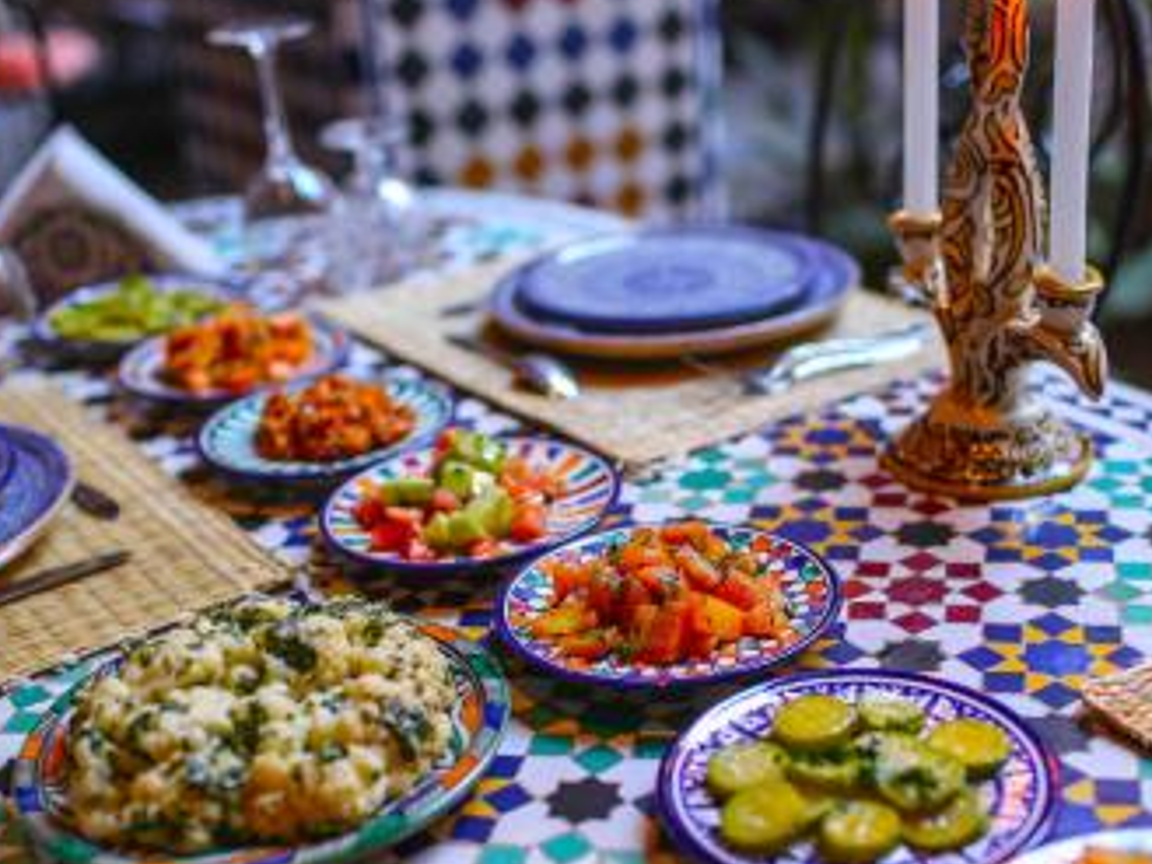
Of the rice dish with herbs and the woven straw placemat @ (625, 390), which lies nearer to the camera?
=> the rice dish with herbs
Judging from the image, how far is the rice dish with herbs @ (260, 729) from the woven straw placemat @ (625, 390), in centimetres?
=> around 54.8 cm
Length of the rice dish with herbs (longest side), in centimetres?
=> around 18.4 cm
